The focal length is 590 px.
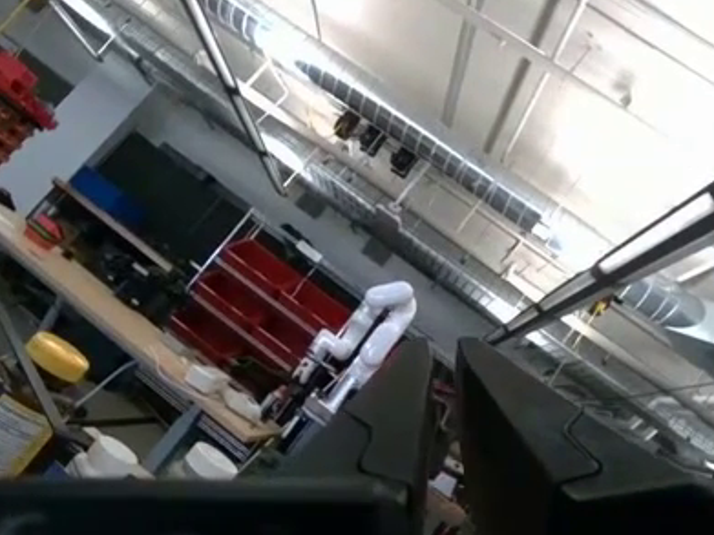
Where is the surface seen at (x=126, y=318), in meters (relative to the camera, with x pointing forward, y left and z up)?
(2.765, 1.046, -0.232)

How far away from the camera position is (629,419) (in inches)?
198.18

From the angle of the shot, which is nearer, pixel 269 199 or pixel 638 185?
pixel 638 185

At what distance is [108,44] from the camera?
517.3cm

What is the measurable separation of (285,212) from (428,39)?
81.61 inches

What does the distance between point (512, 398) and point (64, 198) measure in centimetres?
520.6

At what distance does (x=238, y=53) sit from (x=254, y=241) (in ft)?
5.109

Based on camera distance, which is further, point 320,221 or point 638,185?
point 320,221

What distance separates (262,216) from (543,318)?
2.416m

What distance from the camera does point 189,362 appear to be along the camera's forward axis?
9.203 feet

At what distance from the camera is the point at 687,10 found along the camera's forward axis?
92.73 inches

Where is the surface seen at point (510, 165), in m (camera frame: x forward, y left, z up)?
(4.126, -1.087, 0.725)

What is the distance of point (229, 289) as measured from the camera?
4.902 m

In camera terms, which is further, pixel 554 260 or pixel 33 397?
pixel 554 260

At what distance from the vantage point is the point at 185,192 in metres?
5.024

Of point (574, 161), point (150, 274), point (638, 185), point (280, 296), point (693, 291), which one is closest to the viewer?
point (150, 274)

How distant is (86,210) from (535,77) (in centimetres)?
339.4

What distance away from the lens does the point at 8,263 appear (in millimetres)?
3498

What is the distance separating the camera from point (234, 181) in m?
5.132

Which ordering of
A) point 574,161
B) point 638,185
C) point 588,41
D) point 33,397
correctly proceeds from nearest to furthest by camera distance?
point 33,397
point 588,41
point 638,185
point 574,161

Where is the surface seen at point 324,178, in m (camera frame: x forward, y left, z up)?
(4.999, 0.270, 0.753)

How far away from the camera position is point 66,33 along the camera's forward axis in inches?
204.82

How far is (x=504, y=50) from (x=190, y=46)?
280.3 cm
